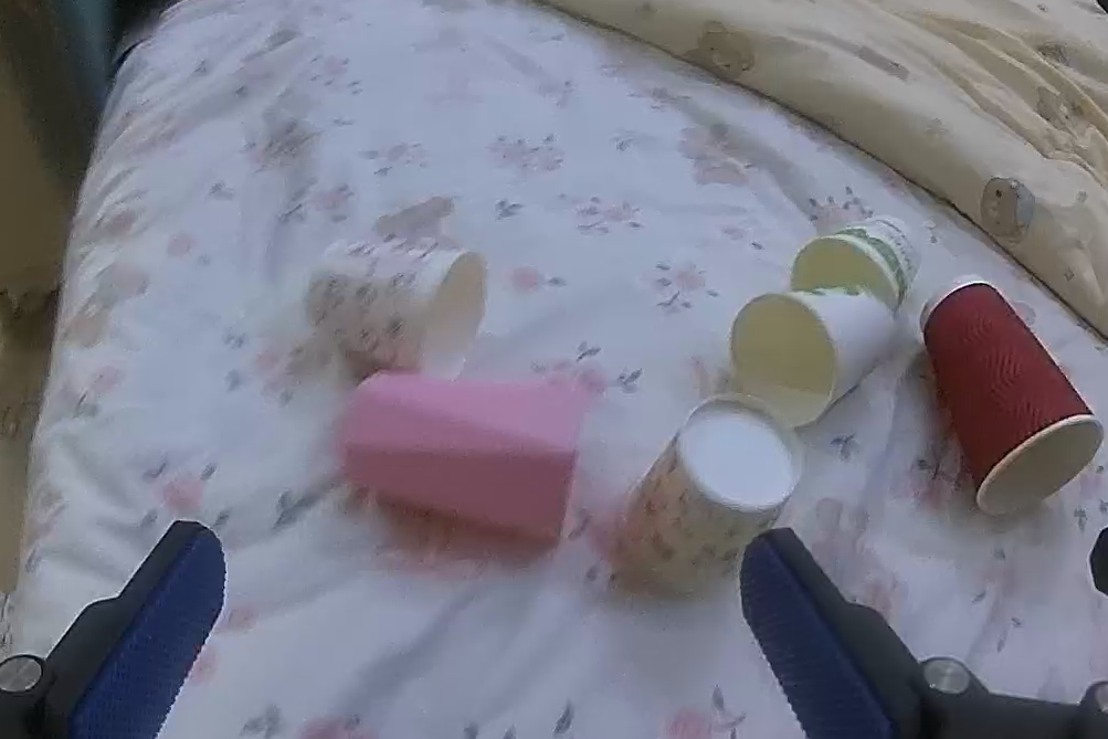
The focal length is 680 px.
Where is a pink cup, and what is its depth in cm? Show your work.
Position in the image: (466, 455)
Endpoints: (341, 423), (575, 466)
Apparent size = √((575 - 341)² + (466 - 423)²) = 238 px
True size ≈ 9.6 cm
Depth = focal length × true size / apparent size = 680 × 9.6 / 238 = 27.4 cm
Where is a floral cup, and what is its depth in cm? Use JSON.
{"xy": [394, 306], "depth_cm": 30.4}
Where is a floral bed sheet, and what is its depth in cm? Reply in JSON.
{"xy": [433, 698], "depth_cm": 23.9}
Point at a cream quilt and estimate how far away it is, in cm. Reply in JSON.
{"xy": [864, 2], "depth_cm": 59.1}
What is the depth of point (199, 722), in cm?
21.1
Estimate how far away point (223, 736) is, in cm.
20.9
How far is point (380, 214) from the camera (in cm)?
42.4
